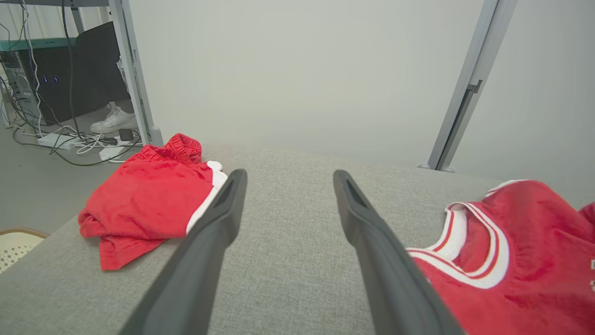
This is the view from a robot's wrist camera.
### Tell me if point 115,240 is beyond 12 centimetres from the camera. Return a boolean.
True

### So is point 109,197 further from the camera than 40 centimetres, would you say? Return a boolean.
False

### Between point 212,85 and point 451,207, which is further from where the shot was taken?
point 212,85

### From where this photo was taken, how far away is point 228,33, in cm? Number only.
65.9

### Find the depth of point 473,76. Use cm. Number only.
58.1

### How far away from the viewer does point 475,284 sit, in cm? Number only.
20.4

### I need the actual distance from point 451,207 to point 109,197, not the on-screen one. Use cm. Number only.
42.1

